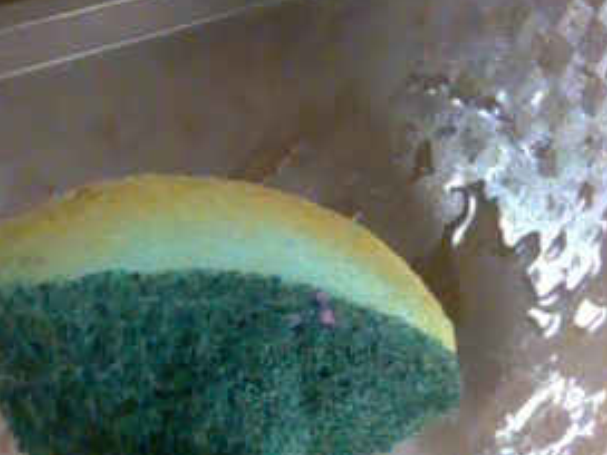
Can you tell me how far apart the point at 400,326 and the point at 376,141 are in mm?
132

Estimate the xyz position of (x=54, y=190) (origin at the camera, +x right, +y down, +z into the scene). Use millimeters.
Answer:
(-60, -9, 168)

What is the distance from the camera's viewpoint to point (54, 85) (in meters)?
0.161

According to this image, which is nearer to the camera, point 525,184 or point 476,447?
point 525,184

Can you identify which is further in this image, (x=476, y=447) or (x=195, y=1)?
(x=476, y=447)

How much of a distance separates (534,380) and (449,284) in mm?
70

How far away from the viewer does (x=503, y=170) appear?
24.6cm

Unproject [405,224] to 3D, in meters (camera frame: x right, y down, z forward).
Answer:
(0.030, -0.001, 0.231)

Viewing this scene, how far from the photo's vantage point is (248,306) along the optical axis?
0.080 meters

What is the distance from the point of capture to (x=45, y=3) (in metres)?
0.153

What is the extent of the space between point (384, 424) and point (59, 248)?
4.5 centimetres

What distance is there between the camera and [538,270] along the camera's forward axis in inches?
10.68

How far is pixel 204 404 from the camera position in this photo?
7.6cm

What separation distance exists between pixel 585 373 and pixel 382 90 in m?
0.165

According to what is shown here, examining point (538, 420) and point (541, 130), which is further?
point (538, 420)

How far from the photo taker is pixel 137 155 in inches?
6.98

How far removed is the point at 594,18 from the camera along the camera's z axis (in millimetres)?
247

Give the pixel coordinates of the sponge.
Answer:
(210, 366)
